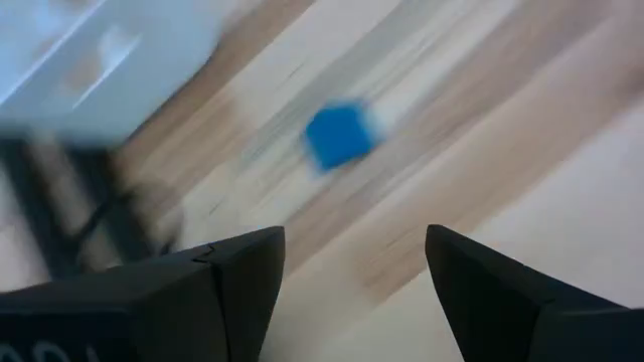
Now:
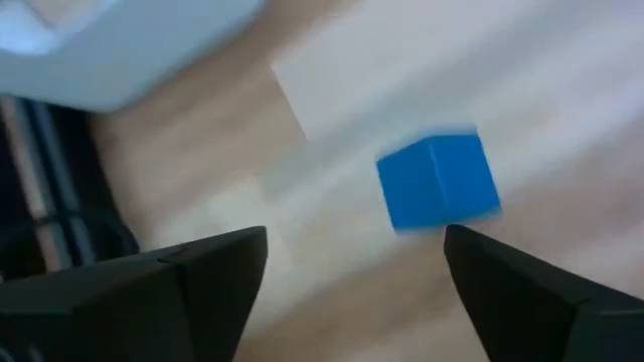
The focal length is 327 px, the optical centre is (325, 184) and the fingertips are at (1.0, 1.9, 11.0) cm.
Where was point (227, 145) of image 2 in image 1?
[206, 145]
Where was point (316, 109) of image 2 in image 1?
[260, 109]
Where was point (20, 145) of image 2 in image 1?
[61, 176]
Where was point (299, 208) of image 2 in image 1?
[258, 175]
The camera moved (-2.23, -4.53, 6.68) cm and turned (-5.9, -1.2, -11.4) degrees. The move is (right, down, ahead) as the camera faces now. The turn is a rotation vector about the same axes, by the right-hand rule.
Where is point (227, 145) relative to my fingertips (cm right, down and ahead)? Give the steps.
Match in image 1: (206, 145)
Lens distortion: small
With the camera's turn undone = (206, 145) rotated by (5.9, 1.2, 11.4) degrees = (225, 88)
Parallax in y = 88 − 145 = -57 px
Pixels from centre = 88 − 184 = -96 px
Depth = (focal length × move down − pixels from centre × move ahead) / parallax = (327 × (-4.53) − (-96) × 6.68) / (-57) = (-1481.31 − (-641.28)) / (-57) = -840.03 / (-57) = 14.7 cm
Right of the camera = (x − centre x) × depth / focal length = (227 − 325) × 14.7 / 327 = -4.4 cm
Down from the camera = (y − centre y) × depth / focal length = (145 − 184) × 14.7 / 327 = -1.8 cm
Offset = (right, down, depth) − fingertips = (-4.4, -1.8, 14.7) − (1.0, 1.9, 11.0) = (-5.4, -3.7, 3.7) cm
Between the fingers? no
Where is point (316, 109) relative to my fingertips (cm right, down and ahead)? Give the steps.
Match in image 1: (260, 109)
Lens distortion: small
With the camera's turn undone = (260, 109) rotated by (5.9, 1.2, 11.4) degrees = (285, 62)
Parallax in y = 62 − 109 = -47 px
Pixels from centre = 62 − 184 = -122 px
Depth = (focal length × move down − pixels from centre × move ahead) / parallax = (327 × (-4.53) − (-122) × 6.68) / (-47) = (-1481.31 − (-814.96)) / (-47) = -666.35 / (-47) = 14.2 cm
Right of the camera = (x − centre x) × depth / focal length = (316 − 325) × 14.2 / 327 = -0.4 cm
Down from the camera = (y − centre y) × depth / focal length = (109 − 184) × 14.2 / 327 = -3.3 cm
Offset = (right, down, depth) − fingertips = (-0.4, -3.3, 14.2) − (1.0, 1.9, 11.0) = (-1.4, -5.2, 3.2) cm
Between the fingers? no
